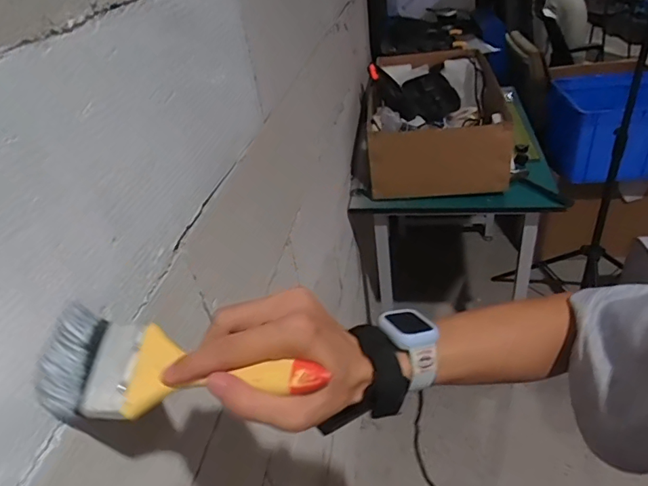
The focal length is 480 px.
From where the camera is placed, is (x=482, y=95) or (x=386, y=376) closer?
(x=386, y=376)

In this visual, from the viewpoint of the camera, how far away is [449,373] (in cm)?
36.9

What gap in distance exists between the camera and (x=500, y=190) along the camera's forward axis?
4.202 ft

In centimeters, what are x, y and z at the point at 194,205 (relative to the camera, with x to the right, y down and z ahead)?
(-12.8, -3.8, 50.0)

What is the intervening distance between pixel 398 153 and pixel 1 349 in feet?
3.587

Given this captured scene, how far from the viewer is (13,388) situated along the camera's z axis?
292 mm

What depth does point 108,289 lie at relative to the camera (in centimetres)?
37.4

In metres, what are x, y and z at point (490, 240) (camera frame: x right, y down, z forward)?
(0.826, -0.013, 2.326)

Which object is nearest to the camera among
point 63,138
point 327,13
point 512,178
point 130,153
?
point 63,138

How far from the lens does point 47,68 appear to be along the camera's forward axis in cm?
31.9

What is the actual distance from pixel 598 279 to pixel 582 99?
0.774m

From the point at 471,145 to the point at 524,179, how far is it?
224 millimetres

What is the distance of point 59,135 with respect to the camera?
328 millimetres

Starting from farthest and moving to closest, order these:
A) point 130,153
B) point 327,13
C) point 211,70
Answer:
point 327,13
point 211,70
point 130,153

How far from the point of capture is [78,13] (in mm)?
347

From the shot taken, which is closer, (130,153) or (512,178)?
(130,153)

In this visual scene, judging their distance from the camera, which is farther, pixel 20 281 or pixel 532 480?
pixel 532 480

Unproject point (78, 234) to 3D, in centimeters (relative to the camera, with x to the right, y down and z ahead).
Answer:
(-16.5, -0.6, 34.6)

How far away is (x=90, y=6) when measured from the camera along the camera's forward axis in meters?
0.359

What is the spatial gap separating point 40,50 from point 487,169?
1111 mm

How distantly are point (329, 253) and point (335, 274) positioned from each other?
0.183 ft

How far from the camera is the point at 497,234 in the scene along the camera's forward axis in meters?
2.308

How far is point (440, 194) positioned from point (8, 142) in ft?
3.749
